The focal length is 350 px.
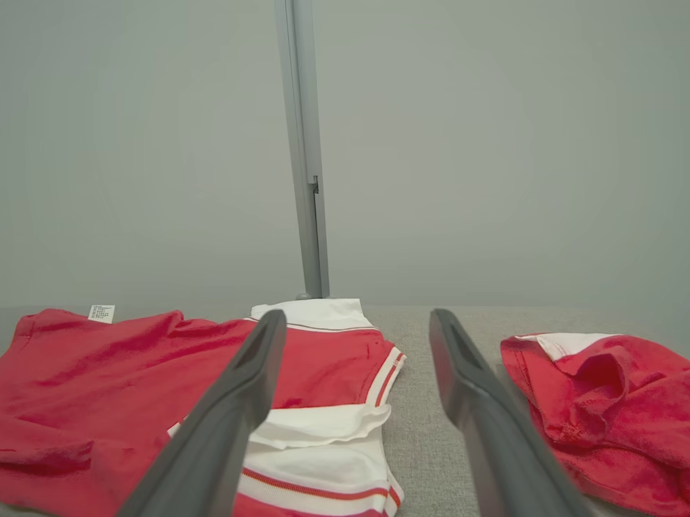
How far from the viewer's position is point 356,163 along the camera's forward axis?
692 mm

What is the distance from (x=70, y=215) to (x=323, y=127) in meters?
0.63

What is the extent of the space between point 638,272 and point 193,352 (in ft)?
2.62

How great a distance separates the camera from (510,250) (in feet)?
2.31

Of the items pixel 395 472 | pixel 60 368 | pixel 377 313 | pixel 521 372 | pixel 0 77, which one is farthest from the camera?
pixel 0 77

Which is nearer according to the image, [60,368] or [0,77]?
[60,368]

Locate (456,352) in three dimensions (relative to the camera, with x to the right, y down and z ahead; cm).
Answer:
(2.6, 2.3, 8.3)

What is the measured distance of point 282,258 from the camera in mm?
798

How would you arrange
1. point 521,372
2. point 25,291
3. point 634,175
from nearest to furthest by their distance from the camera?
point 521,372
point 634,175
point 25,291

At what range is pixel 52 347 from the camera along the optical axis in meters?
0.37

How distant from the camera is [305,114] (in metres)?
0.69

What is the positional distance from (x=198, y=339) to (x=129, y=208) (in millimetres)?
575

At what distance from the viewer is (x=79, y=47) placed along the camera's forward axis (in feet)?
2.30

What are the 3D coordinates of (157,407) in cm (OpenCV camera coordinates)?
(-14.8, 11.7, 27.1)

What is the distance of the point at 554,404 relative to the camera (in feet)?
0.78

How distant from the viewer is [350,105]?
2.167 ft

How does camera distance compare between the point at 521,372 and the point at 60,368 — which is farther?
the point at 60,368

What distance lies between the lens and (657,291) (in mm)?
682

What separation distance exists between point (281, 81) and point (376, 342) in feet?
1.79

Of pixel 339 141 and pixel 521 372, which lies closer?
pixel 521 372

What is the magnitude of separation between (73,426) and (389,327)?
0.991ft

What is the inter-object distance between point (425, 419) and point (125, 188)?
2.630 ft

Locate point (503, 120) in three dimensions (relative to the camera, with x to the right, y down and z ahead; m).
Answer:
(0.275, -0.240, 0.630)
